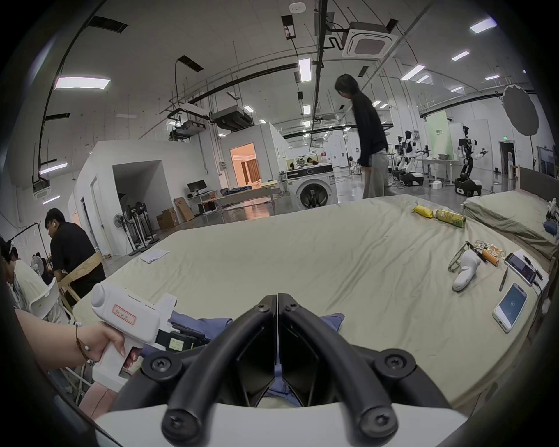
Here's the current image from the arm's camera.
> How far from the camera would you say the point at (219, 296) is? Answer in metres.
0.43m, roughly.
> Which is at a greater distance from the camera, the point at (382, 180) or the point at (139, 249)?
The point at (139, 249) is further away.
> Distance of the point at (249, 94) from the lens? Answer in metres.
That's 6.42m.
> Along the viewing direction, how far away is the point at (252, 244)? Answer in metres.
Approximately 0.75m.
> Tell me the distance between the camera and the point at (210, 128). Answer in metres.
I'd say 5.82m.
> Please tell me the depth of the point at (231, 91) as seen from the camera. Answer in metres.
About 5.87m.
